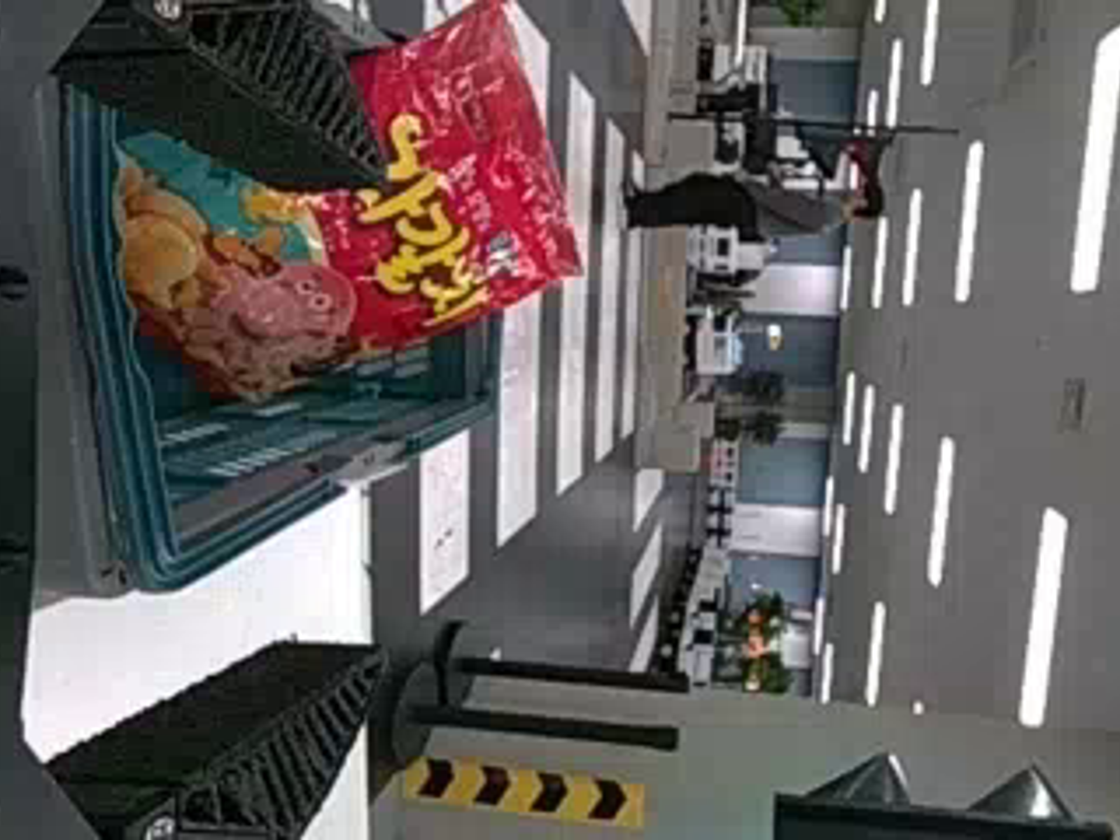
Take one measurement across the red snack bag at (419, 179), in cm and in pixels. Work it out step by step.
True size ≈ 12.5 cm
Edges: (315, 214), (545, 139)
Apparent size = √((545 − 315)² + (214 − 139)²) = 242 px
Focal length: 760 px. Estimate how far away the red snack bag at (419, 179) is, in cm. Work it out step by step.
Depth = focal length × true size / apparent size = 760 × 12.5 / 242 = 39.3 cm
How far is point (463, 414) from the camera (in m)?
0.45
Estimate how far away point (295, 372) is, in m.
0.42
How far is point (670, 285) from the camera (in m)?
7.33
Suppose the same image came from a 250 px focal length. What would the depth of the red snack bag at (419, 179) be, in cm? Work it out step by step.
Depth = focal length × true size / apparent size = 250 × 12.5 / 242 = 12.9 cm
